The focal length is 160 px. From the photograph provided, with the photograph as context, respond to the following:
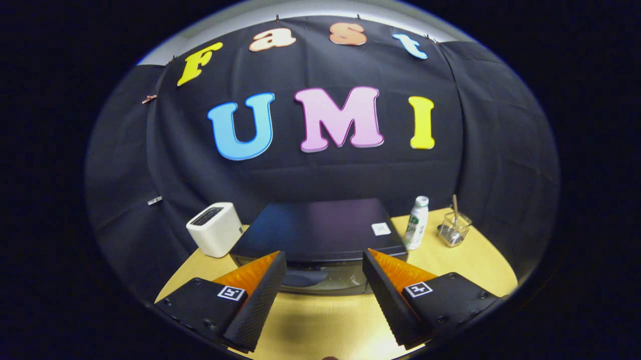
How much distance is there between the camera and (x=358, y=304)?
232 millimetres

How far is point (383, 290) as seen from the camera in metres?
0.082

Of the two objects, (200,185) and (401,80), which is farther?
(200,185)

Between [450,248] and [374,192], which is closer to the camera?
[450,248]

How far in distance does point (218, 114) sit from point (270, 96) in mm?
194

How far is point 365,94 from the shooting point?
15.53 inches

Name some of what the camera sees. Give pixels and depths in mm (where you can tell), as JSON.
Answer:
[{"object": "green label", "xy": [415, 221], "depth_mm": 327}, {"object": "white two-slot toaster", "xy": [215, 229], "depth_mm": 383}, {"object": "black toaster oven", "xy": [320, 230]}, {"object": "small white sticker", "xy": [381, 229]}, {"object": "wooden table", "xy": [325, 325]}]

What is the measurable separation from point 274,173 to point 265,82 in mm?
336

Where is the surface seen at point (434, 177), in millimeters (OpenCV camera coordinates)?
(400, -39, 503)

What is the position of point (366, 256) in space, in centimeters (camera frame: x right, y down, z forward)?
(3.7, 7.0, 12.9)

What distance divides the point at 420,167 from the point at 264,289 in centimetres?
57.0

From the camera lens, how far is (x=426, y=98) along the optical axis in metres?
0.389

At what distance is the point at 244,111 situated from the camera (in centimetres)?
41.0

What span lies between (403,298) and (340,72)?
0.546 m

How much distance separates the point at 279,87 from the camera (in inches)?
15.10

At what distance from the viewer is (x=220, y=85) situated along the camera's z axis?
357 mm

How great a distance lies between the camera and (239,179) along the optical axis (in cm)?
50.2

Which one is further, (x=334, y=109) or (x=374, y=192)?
(x=374, y=192)
